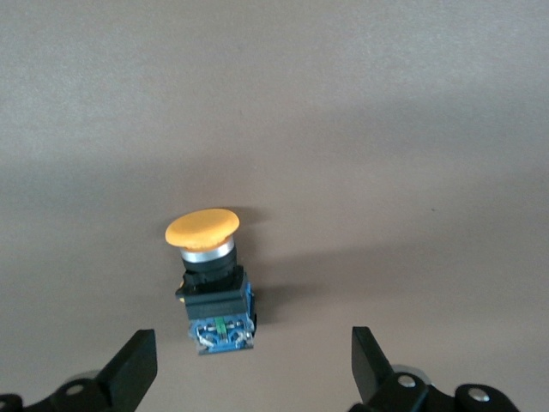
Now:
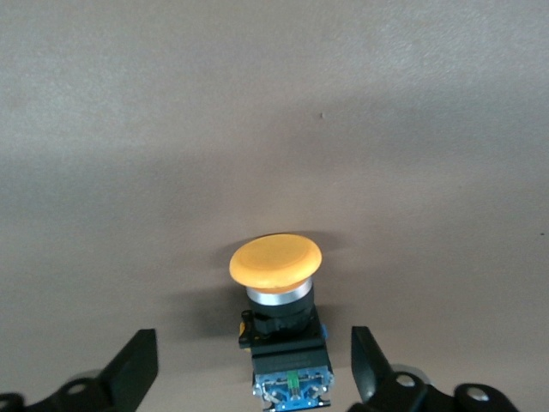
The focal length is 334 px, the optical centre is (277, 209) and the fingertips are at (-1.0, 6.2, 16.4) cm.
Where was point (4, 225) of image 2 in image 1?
out of view
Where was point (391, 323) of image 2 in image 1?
[312, 284]
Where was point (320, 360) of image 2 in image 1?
[240, 309]
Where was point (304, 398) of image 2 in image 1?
[231, 341]
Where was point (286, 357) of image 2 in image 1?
[213, 306]
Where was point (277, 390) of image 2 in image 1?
[208, 334]
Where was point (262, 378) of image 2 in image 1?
[195, 323]
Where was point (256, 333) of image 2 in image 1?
[188, 286]
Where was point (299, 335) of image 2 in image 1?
[223, 287]
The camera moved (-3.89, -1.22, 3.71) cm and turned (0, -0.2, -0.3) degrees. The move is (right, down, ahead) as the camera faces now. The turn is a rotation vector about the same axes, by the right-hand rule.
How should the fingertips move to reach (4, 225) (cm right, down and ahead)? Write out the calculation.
In image 1: out of view, so can't triangulate
Depth ≈ 14.9 cm
Right of the camera = (x − centre x) × depth ÷ focal length = (4 − 277) × 14.9 ÷ 334 = -12.2 cm
Down from the camera = (y − centre y) × depth ÷ focal length = (225 − 209) × 14.9 ÷ 334 = 0.7 cm
From the fingertips = (right, down, depth) − fingertips = (-12.2, 0.7, 14.9) − (-1.0, 6.2, 16.4) = (-11.2, -5.5, -1.5) cm
Between the fingers? no
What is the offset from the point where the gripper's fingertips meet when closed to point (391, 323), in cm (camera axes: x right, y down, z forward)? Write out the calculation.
In image 1: (312, 284)
Lens distortion: small
With the camera's turn undone = (312, 284) rotated by (0, 0.2, 0.3) degrees = (313, 284)
Shift in x = 313 − 391 = -78 px
Pixels from centre = 313 − 277 = 36 px
Depth = (focal length × move right − pixels from centre × move ahead) ÷ shift = (334 × (-3.89) − 36 × 3.71) ÷ (-78) = (-1299.26 − 133.56) ÷ (-78) = -1432.82 ÷ (-78) = 18.4 cm
Right of the camera = (x − centre x) × depth ÷ focal length = (391 − 277) × 18.4 ÷ 334 = 6.3 cm
Down from the camera = (y − centre y) × depth ÷ focal length = (323 − 209) × 18.4 ÷ 334 = 6.3 cm
From the fingertips = (right, down, depth) − fingertips = (6.3, 6.3, 18.4) − (-1.0, 6.2, 16.4) = (7.3, 0.1, 2.0) cm
Between the fingers? no
